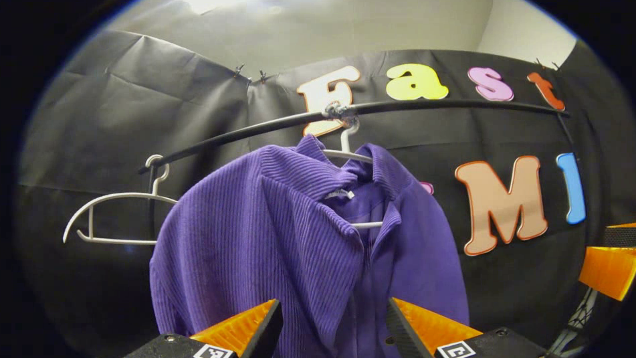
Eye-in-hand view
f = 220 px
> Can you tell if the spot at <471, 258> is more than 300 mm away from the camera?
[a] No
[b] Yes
b
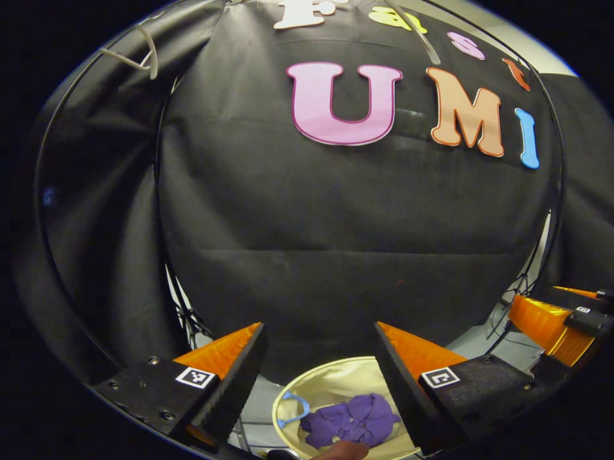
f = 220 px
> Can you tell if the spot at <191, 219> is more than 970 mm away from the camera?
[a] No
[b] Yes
a
